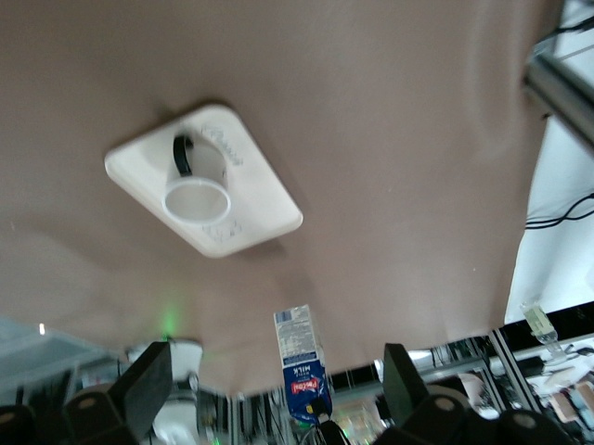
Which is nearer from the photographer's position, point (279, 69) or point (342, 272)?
point (279, 69)

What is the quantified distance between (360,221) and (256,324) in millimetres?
505

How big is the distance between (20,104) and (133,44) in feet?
0.56

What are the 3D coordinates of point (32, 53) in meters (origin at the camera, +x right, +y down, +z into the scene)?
(-0.304, -0.197, 0.405)

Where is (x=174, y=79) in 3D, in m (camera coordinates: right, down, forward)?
(-0.159, -0.187, 0.453)

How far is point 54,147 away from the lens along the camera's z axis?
1.650ft

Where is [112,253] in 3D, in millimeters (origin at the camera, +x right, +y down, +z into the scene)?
(-368, 53, 704)

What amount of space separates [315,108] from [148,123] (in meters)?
0.23

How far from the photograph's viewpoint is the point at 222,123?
1.676 feet

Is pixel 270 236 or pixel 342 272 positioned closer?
pixel 270 236

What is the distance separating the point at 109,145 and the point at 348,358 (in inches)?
47.84

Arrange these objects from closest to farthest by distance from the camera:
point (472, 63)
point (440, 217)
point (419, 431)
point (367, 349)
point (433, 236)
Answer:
point (419, 431) → point (472, 63) → point (440, 217) → point (433, 236) → point (367, 349)

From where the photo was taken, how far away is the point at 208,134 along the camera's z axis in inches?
20.54

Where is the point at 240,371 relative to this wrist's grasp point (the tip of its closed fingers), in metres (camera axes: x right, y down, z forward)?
(-0.214, 0.487, 1.193)

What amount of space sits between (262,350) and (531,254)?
0.87 meters

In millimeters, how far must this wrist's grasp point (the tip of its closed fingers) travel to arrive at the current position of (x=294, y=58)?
400

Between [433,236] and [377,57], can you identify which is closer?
[377,57]

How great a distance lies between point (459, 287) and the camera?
3.515 ft

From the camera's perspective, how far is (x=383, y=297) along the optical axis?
1039 mm

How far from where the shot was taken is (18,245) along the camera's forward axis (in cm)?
64.4

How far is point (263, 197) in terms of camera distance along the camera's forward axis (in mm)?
640

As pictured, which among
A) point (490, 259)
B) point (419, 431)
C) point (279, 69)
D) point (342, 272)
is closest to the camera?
point (419, 431)

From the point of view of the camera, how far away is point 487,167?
2.191 ft

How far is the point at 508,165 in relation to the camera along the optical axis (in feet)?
2.20

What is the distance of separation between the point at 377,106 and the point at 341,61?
3.71 inches

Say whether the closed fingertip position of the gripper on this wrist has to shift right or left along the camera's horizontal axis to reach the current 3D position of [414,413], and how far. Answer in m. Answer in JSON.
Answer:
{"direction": "right", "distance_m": 0.042}

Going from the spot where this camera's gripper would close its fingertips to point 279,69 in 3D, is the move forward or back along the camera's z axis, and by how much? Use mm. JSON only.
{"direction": "forward", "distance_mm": 300}
